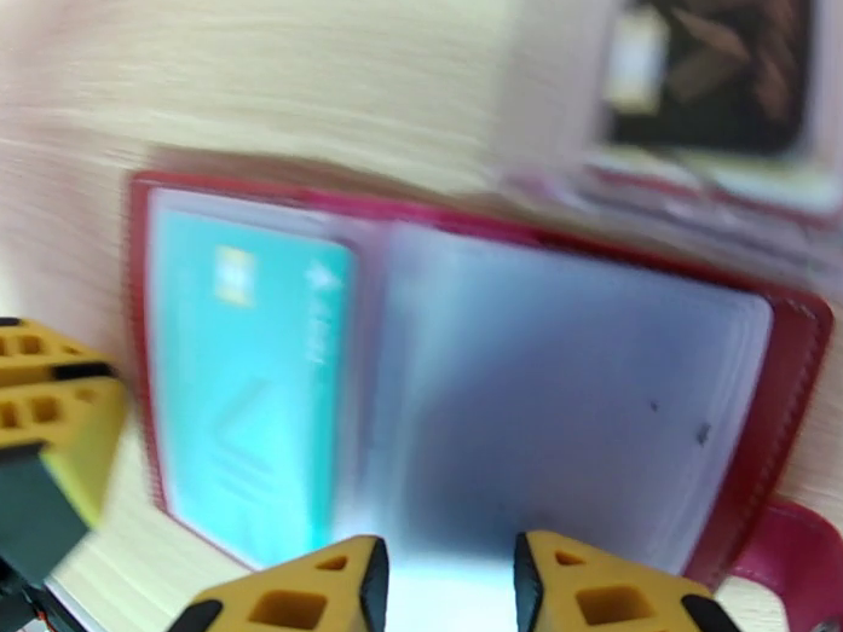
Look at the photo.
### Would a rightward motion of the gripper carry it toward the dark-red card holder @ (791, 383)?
yes

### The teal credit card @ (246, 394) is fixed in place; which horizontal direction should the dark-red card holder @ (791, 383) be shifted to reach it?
left

